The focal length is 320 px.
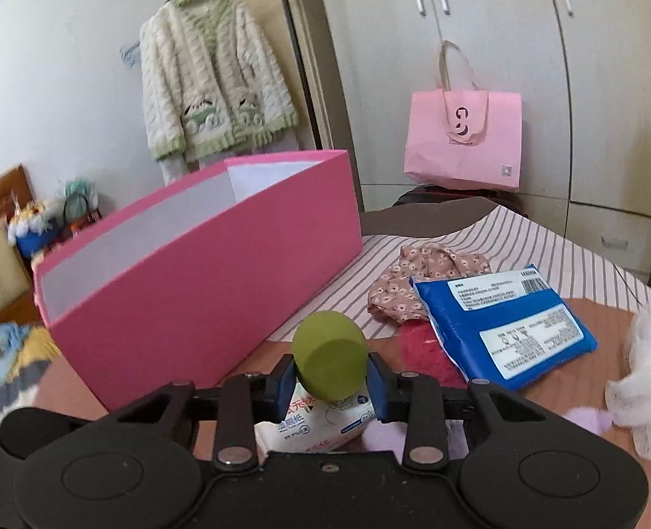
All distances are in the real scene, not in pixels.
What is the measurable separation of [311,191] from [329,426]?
0.185 m

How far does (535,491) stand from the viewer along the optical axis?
38mm

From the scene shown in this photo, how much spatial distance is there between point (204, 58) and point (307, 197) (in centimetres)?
99.9

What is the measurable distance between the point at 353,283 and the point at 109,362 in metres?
0.216

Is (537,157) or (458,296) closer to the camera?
(458,296)

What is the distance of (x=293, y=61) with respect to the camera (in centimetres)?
108.4

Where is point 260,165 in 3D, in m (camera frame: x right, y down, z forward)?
(-0.078, -0.122, 0.379)

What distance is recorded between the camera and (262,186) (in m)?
0.396

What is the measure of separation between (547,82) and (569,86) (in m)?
0.064

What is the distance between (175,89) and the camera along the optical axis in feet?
2.884

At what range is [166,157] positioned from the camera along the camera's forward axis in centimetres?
96.5

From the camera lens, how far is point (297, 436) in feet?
0.491

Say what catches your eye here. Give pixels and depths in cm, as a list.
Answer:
- blue pack (506, 325): 16.3 cm
- green sponge (328, 355): 13.1 cm
- floral cloth (430, 268): 23.3 cm
- striped sheet (521, 242): 33.2 cm
- pink bag (464, 138): 72.9 cm
- pink box (221, 268): 20.7 cm

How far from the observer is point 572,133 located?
0.638 meters

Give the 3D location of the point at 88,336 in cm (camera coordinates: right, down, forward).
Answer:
(-12.9, 3.6, 13.8)

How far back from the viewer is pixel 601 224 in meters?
0.693

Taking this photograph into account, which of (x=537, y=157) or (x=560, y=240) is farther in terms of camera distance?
(x=537, y=157)
